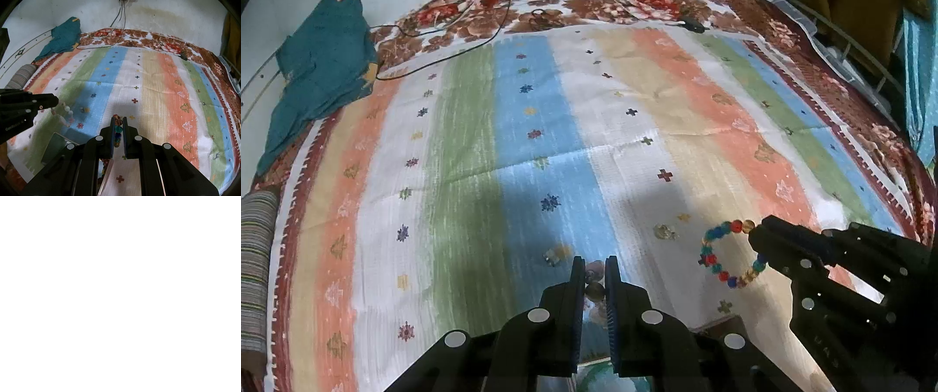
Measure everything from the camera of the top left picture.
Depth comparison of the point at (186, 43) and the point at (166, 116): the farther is the point at (186, 43).
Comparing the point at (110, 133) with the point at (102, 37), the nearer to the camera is the point at (110, 133).
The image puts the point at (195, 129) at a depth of 0.221 m.
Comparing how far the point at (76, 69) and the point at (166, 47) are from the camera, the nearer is the point at (76, 69).
